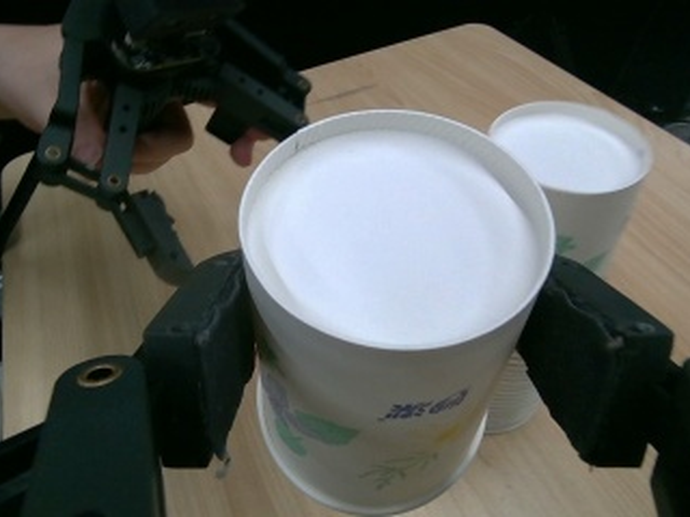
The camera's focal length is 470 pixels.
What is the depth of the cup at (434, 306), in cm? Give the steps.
True size ≈ 4.6 cm
Edge pixels: (258, 325), (534, 296)
Size in the image = √((534 - 258)² + (325 - 296)²) = 278 px
Depth = focal length · true size / size in the image = 470 · 4.6 / 278 = 7.8 cm
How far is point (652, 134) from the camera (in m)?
0.452
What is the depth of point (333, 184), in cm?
8.8
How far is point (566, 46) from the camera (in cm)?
140.8
